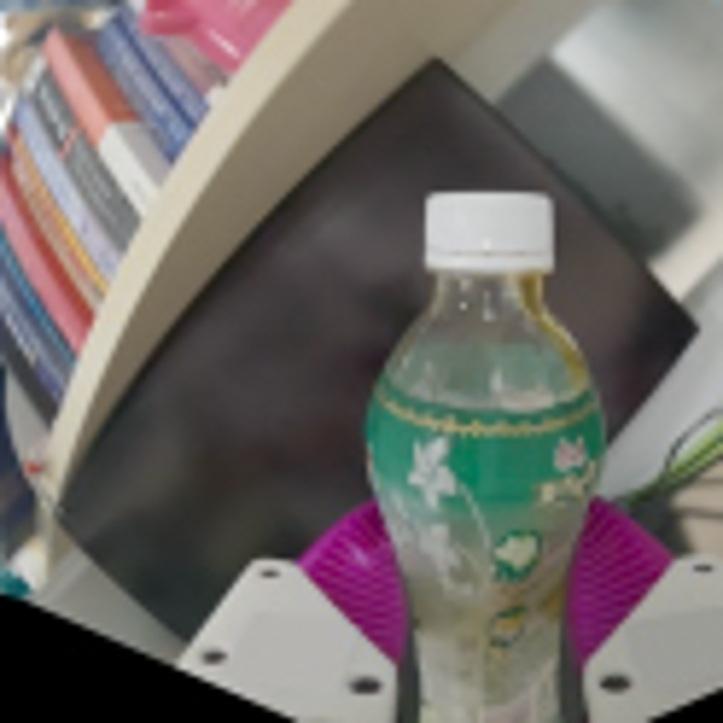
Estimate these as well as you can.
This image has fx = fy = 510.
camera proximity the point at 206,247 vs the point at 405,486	point at 405,486
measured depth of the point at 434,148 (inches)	14
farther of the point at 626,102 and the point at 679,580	point at 626,102
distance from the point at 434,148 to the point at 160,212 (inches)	8
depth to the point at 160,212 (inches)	10
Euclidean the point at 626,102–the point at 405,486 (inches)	17
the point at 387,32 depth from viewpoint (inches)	10
